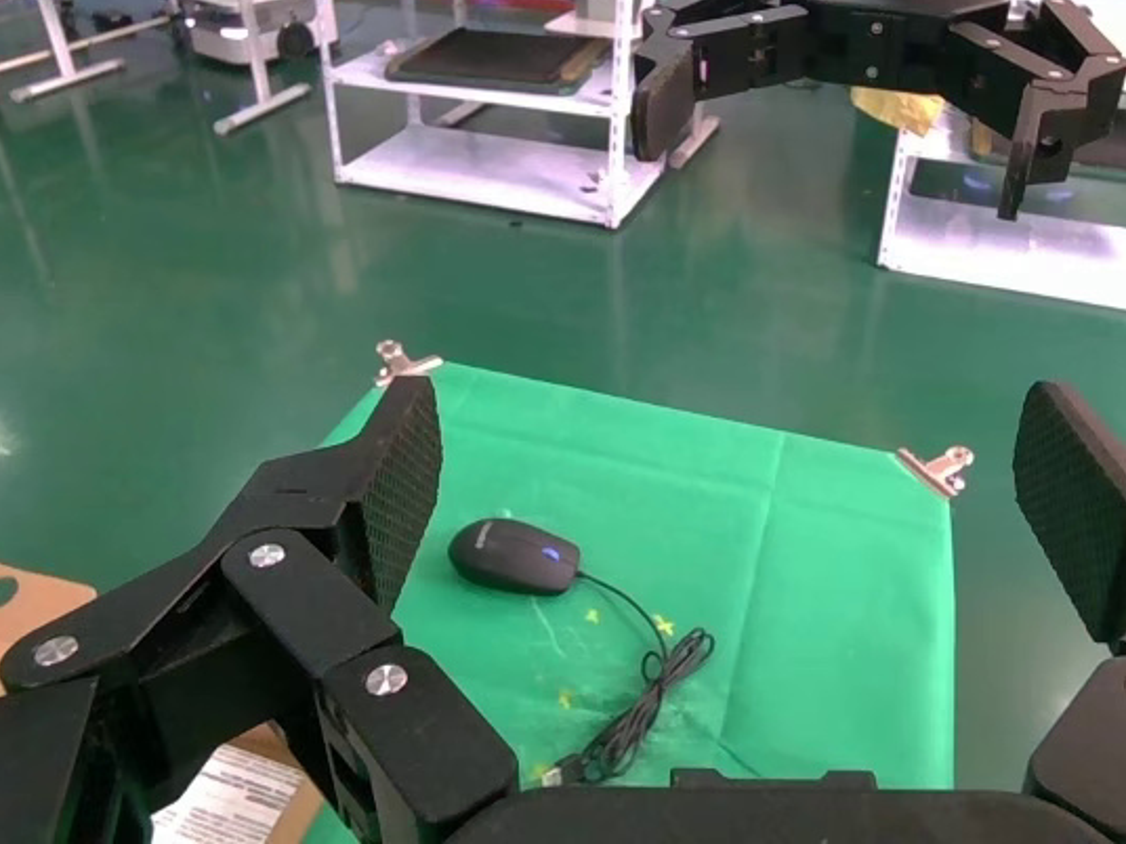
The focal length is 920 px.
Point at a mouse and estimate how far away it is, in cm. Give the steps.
Pixel: (507, 555)
Opposite edges: (452, 543), (575, 568)
Span in the image = √((575 - 452)² + (568 - 543)²) = 126 px
Actual span ≈ 9.7 cm
Depth = focal length · actual span / span in the image = 920 · 9.7 / 126 = 70.8 cm
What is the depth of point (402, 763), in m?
0.076
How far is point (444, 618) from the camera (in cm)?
68.0
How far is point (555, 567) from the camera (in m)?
0.692
